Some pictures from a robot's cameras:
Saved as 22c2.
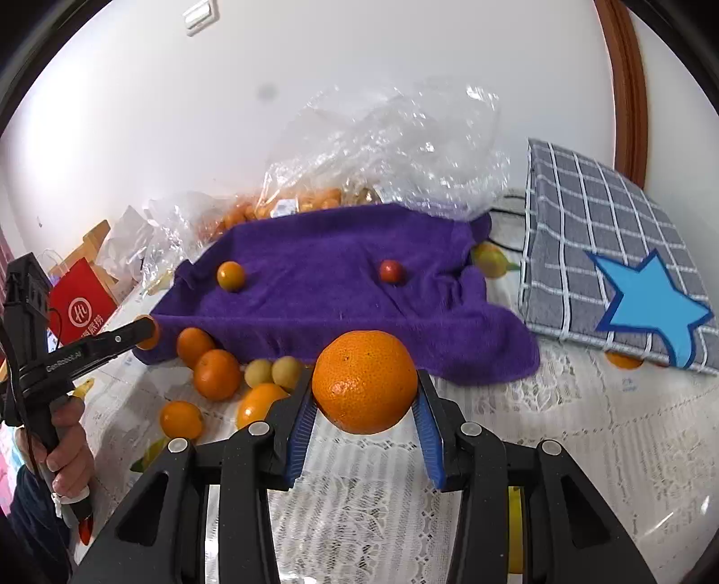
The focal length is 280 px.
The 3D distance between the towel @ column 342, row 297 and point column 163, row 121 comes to 670 mm.
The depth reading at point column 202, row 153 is 486 mm.
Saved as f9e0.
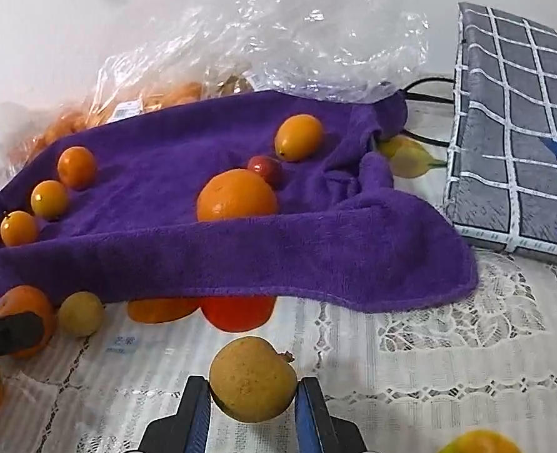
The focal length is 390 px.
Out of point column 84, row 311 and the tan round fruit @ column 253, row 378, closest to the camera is the tan round fruit @ column 253, row 378.
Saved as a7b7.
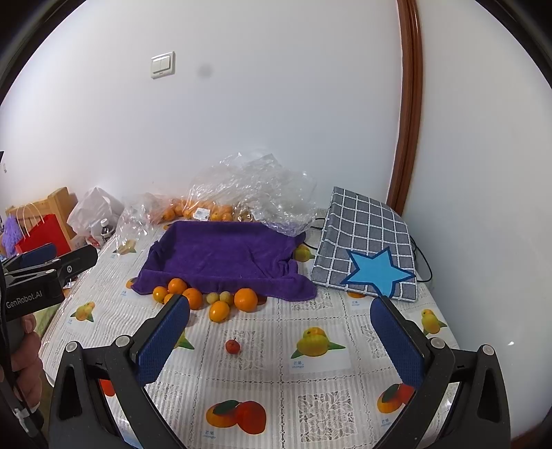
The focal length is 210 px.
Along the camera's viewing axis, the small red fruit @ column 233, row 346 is 289 mm out.
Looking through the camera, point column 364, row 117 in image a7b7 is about 572 mm away.
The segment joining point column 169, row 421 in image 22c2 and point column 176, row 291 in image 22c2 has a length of 184 mm.
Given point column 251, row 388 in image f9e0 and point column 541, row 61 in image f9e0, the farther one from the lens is point column 541, row 61 in image f9e0.
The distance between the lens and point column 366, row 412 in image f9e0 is 125 mm.
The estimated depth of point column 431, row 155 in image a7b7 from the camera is 488 mm.
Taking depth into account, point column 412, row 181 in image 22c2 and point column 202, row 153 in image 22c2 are 504 mm apart.
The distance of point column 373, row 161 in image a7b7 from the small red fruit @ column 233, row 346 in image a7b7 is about 684 mm.
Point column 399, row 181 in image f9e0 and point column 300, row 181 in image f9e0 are 67 mm apart.
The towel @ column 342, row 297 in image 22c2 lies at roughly 253 mm from the camera.
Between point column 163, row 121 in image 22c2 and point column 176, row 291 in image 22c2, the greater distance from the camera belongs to point column 163, row 121 in image 22c2.
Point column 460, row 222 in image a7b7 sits 387 mm from the camera.
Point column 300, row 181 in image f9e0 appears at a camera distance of 252 mm.
